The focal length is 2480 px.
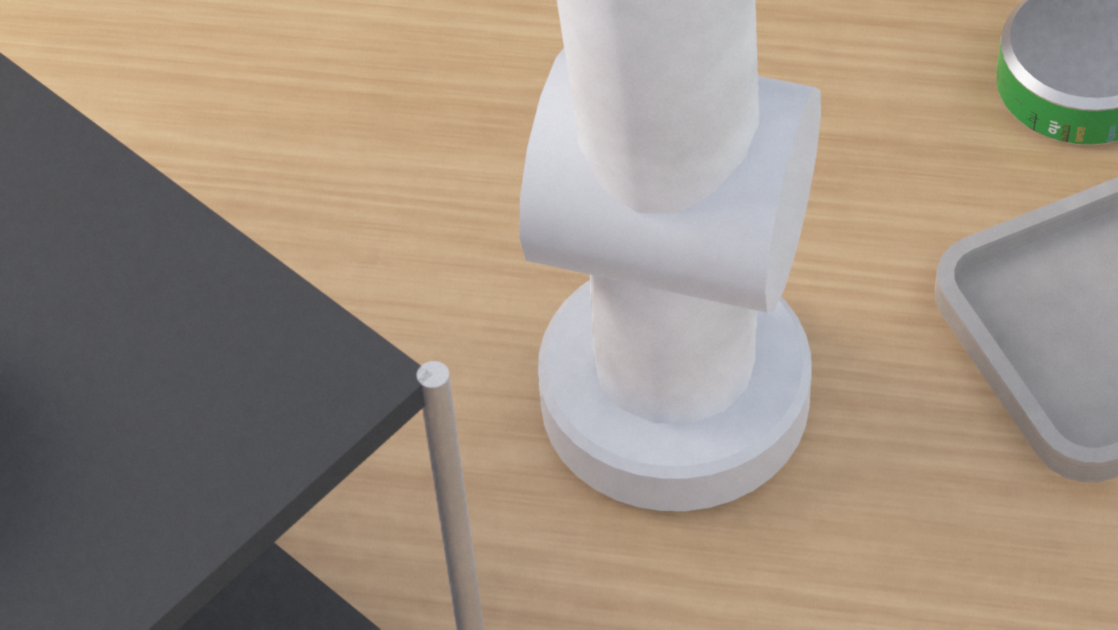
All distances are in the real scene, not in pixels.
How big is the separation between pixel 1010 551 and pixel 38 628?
0.475 meters

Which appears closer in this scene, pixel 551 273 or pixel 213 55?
pixel 551 273

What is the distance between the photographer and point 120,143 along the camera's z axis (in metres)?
0.914

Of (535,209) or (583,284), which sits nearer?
(535,209)

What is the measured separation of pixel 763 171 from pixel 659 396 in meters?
0.155

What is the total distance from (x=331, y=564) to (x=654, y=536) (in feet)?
0.475

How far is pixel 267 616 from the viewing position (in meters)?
1.077

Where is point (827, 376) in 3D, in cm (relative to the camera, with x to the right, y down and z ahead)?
(12.5, 2.9, 115.5)

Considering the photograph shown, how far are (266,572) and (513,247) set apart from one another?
216 mm

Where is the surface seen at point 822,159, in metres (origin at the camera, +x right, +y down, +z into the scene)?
(0.131, -0.077, 1.233)

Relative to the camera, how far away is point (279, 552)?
3.595 feet

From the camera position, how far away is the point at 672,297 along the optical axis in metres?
1.026

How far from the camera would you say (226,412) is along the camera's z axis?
0.840 metres

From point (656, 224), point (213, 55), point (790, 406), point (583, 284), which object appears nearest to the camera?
point (656, 224)

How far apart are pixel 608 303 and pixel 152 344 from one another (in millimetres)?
253

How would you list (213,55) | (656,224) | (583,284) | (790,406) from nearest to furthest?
(656,224), (790,406), (583,284), (213,55)

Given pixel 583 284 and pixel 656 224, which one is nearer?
pixel 656 224

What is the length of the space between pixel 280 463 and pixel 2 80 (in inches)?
8.30

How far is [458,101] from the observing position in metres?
1.266

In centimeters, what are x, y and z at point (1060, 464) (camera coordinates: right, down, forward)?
(22.5, 6.7, 111.2)

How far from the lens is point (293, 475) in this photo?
0.824 m

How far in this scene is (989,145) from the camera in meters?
1.234

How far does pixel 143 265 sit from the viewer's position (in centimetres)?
87.9
